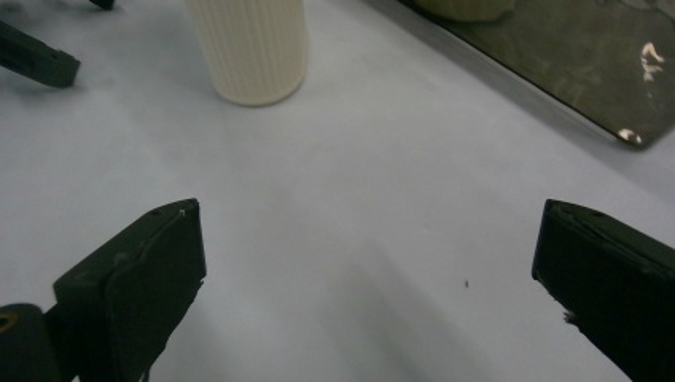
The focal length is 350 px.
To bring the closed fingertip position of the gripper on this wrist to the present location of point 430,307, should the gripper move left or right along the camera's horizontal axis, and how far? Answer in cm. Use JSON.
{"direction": "right", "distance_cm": 2.9}

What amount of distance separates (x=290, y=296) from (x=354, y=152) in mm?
80

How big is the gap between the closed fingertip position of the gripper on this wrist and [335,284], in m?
0.045

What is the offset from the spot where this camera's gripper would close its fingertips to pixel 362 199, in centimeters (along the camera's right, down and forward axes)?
(0.3, -0.4, 5.4)

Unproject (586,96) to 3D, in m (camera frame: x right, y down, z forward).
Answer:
(0.134, -0.051, 0.183)

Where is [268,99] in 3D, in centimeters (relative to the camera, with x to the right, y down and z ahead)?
(-3.9, -5.3, 19.6)

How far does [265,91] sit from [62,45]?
15.6 cm

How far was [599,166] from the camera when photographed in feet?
0.579

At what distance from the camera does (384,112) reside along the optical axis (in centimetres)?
19.7

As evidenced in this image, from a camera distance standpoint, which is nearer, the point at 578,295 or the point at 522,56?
the point at 578,295

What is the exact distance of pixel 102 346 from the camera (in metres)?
0.056

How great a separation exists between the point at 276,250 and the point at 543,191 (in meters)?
0.132

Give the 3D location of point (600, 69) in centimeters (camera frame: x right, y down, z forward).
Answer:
(13.2, -6.1, 17.1)

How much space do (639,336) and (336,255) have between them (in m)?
0.105

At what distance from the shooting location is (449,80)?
0.691 feet

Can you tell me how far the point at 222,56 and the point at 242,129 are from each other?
1.51 inches

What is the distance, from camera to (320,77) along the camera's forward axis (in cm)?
21.2

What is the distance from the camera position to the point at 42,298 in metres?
0.141

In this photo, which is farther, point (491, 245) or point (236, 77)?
point (236, 77)

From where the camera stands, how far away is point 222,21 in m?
0.156

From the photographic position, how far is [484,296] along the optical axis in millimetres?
142

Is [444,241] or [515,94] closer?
[444,241]

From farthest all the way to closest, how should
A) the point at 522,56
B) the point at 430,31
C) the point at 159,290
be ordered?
1. the point at 430,31
2. the point at 522,56
3. the point at 159,290

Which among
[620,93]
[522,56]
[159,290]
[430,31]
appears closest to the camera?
[159,290]

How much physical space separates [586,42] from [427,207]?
4.53 inches

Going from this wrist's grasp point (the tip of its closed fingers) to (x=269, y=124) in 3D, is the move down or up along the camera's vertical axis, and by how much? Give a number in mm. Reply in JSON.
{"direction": "up", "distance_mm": 45}

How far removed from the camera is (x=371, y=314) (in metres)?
0.138
